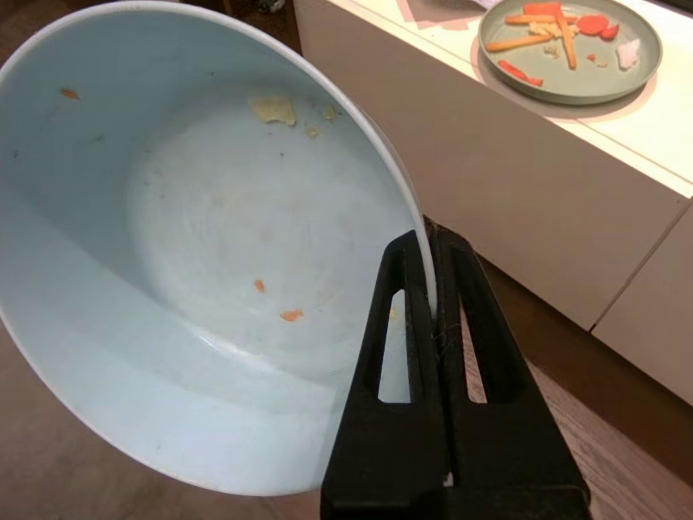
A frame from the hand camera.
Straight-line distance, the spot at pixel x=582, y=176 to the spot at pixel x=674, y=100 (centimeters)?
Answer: ~12.4 cm
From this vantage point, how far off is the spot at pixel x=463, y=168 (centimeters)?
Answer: ~66.3 cm
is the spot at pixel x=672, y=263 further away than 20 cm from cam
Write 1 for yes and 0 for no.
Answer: 1
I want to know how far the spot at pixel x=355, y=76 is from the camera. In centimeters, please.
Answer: ~71.8 cm
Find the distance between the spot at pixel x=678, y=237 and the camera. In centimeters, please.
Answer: ~46.9 cm
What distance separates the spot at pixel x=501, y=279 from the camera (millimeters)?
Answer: ~860 mm
